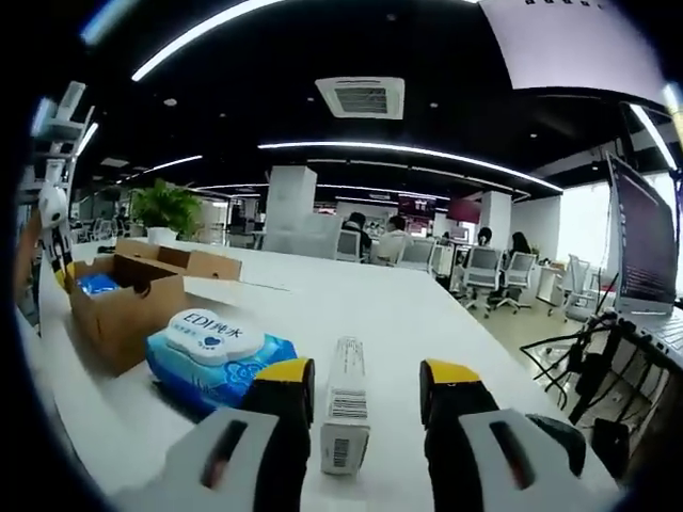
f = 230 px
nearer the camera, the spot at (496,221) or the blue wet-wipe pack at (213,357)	the blue wet-wipe pack at (213,357)
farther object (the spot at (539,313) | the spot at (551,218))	the spot at (551,218)
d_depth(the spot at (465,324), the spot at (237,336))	0.8 ft
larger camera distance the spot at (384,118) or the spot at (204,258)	the spot at (384,118)
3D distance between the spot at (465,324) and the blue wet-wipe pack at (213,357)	1.5 ft
